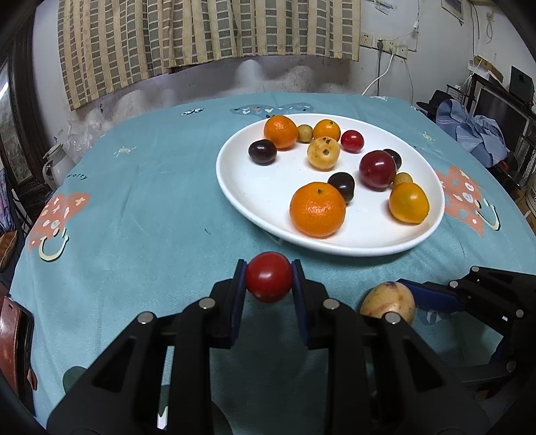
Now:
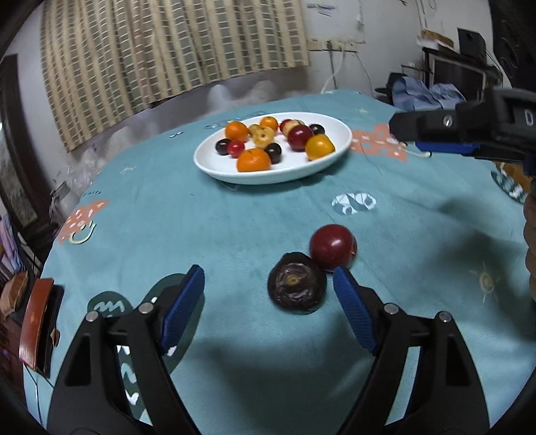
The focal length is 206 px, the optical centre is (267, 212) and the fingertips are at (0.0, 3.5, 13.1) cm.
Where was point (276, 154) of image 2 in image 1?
[349, 194]
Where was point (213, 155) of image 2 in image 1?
[244, 163]
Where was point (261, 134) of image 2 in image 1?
[323, 149]
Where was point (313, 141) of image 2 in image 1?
[403, 191]
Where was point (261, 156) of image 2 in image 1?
[334, 204]
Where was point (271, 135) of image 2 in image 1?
[335, 152]
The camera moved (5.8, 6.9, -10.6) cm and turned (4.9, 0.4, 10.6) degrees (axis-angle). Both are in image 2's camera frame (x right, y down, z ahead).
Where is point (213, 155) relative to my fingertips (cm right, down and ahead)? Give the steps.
Same point in image 1: (244, 163)
Lens distortion: too large to triangulate
Depth ≈ 34.3 cm
Right of the camera ≈ -9.6 cm
Down from the camera ≈ -10.0 cm
Offset = (right, down, depth) - fingertips = (-9.6, -10.0, 34.3) - (0.0, 3.5, 13.1) = (-9.6, -13.5, 21.2) cm
Would the fingertips close on that exact spot? no
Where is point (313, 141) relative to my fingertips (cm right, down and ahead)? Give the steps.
Same point in image 1: (403, 191)
Lens distortion: too large to triangulate
Depth ≈ 26.0 cm
Right of the camera ≈ 6.1 cm
Down from the camera ≈ -9.5 cm
Offset = (right, down, depth) - fingertips = (6.1, -9.5, 26.0) - (0.0, 3.5, 13.1) = (6.1, -13.0, 12.9) cm
Would the fingertips close on that exact spot? no
